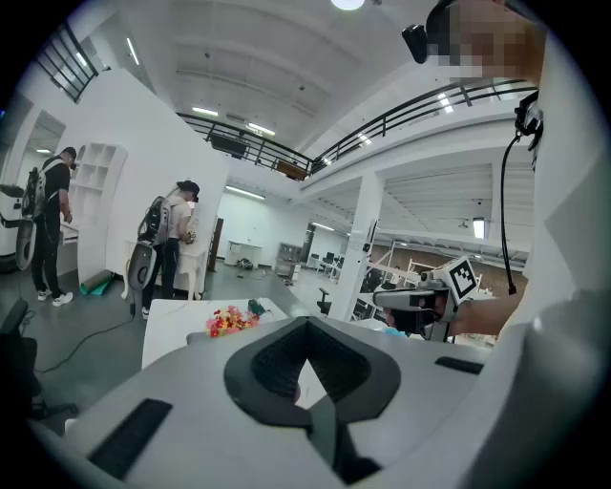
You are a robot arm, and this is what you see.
the flower @ (x=230, y=321) z distance from camera: 1.3 feet
the surface at (x=187, y=308) z distance from camera: 1.8 feet
the surface at (x=282, y=232) z distance from camera: 16.3 feet
